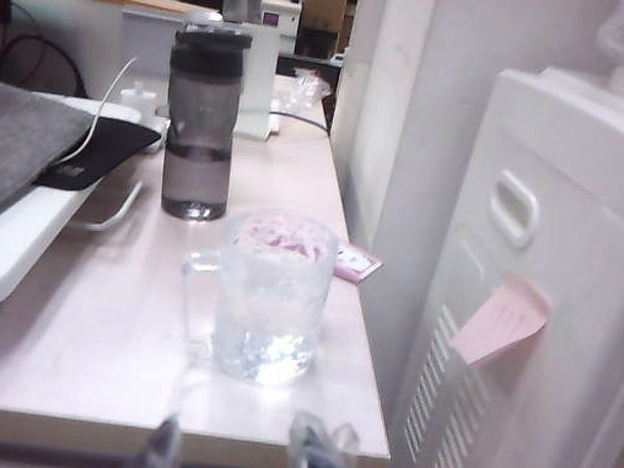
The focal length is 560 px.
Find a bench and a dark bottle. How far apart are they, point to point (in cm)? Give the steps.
Bench: pixel (108, 344), depth: about 38.7 cm
Dark bottle: pixel (202, 123), depth: about 54.1 cm
Offset in the image plane: about 18.3 cm
Depth offset = 54.1 - 38.7 = 15.4 cm
Straight-line distance = sqrt(offset in the image plane^2 + depth offset^2) = sqrt(18.3^2 + 15.4^2) = 23.9 cm
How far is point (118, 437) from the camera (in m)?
0.332
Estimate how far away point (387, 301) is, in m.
0.636
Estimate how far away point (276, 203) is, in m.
0.651
